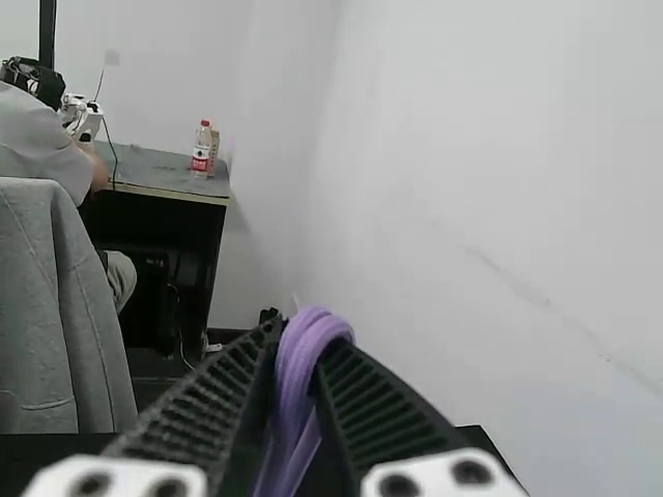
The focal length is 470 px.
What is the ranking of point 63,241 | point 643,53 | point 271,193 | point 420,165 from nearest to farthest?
point 643,53, point 63,241, point 420,165, point 271,193

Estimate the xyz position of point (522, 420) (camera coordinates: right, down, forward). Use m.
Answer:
(0.261, 0.234, 0.625)

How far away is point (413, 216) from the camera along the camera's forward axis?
96.8 cm

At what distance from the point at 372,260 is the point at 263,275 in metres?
1.007

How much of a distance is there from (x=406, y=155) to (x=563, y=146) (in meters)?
0.456

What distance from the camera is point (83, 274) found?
730mm

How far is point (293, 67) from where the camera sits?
1806 mm

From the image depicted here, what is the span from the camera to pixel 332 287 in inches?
56.75

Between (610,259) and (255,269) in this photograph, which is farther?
(255,269)

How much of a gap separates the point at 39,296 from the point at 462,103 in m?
0.749

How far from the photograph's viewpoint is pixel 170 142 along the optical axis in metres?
2.060

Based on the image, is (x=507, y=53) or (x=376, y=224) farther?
(x=376, y=224)

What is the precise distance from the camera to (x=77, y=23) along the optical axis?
179.2 cm

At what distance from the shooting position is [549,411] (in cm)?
58.0

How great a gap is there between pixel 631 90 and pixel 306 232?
4.343ft

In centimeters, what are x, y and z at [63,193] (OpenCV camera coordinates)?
(-38.0, -7.4, 68.6)

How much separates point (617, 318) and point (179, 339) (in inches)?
71.11

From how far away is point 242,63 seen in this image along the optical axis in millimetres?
1984

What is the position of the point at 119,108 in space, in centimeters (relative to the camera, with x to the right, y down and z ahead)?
(-85.0, -56.3, 195.4)

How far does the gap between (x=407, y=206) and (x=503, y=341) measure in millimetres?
405

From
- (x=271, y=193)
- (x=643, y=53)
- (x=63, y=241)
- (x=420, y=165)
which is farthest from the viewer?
(x=271, y=193)

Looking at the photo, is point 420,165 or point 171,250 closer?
point 420,165

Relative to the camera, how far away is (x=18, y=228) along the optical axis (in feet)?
2.118
